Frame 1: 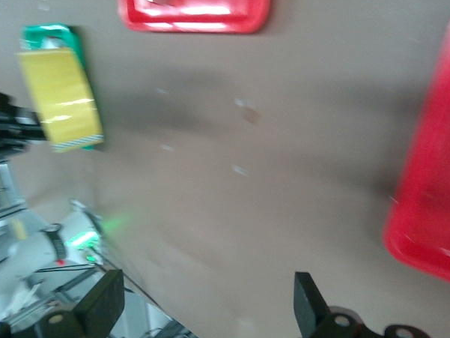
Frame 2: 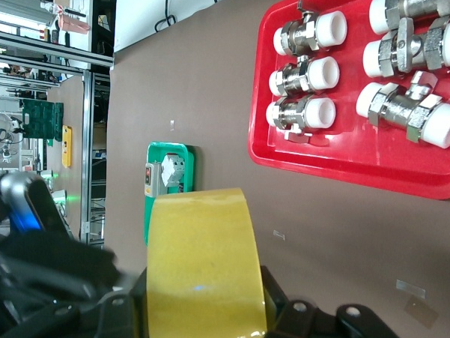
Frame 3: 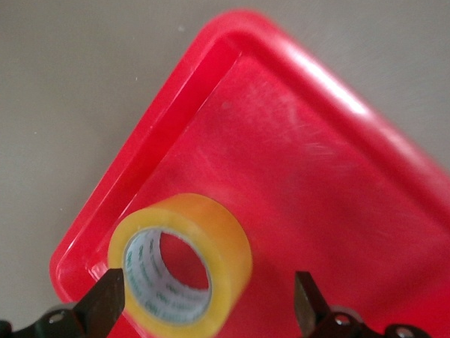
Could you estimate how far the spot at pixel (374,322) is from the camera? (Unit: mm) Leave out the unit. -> 219
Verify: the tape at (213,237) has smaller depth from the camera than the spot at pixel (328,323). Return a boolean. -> false
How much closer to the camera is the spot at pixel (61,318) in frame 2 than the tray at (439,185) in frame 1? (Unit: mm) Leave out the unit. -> 261
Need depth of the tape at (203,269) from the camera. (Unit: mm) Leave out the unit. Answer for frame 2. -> 121
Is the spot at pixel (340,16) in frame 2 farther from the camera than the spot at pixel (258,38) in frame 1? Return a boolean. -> false
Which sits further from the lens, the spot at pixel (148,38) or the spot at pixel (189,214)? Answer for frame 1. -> spot at pixel (189,214)
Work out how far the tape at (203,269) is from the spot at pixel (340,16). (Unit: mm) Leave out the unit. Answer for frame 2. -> 385
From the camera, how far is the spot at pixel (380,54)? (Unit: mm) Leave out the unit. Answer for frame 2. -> 311
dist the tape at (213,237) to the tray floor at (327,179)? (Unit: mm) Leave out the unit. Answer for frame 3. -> 95
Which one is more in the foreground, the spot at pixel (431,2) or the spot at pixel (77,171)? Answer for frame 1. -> spot at pixel (431,2)
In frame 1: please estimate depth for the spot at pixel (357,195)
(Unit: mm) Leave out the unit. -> 442
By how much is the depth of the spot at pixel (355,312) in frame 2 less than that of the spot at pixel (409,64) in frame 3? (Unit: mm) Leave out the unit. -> 82
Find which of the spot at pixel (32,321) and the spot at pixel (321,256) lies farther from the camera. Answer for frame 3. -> spot at pixel (32,321)
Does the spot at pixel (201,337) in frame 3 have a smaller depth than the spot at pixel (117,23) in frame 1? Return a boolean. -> true
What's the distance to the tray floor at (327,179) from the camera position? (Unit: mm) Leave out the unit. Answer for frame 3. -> 216
